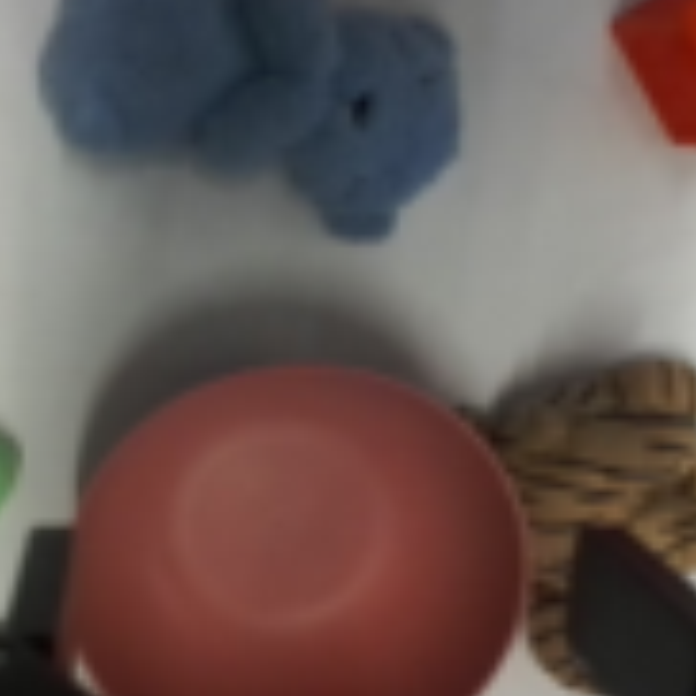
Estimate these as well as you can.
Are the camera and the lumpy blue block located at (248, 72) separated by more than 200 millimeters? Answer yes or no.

Yes.

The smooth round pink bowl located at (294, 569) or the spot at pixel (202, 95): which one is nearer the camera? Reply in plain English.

Of the smooth round pink bowl located at (294, 569) and the spot at pixel (202, 95), the lower depth value goes to the spot at pixel (202, 95).

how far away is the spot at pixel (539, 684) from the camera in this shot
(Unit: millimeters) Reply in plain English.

The range from the camera to the spot at pixel (539, 684) is 446 millimeters.

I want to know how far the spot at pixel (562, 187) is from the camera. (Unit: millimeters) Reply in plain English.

From the look of it, the spot at pixel (562, 187) is 398 millimeters from the camera.

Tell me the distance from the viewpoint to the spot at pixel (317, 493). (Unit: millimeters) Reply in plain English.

Seen from the camera, the spot at pixel (317, 493) lies at a depth of 400 millimeters.

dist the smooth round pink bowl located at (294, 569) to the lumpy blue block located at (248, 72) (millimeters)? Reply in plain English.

The distance separating the smooth round pink bowl located at (294, 569) and the lumpy blue block located at (248, 72) is roughly 211 millimeters.

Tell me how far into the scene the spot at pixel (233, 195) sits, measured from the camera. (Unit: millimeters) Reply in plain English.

From the viewpoint of this photo, the spot at pixel (233, 195) is 374 millimeters away.

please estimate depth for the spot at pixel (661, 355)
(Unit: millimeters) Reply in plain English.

The distance from the camera to the spot at pixel (661, 355) comes out to 421 millimeters.

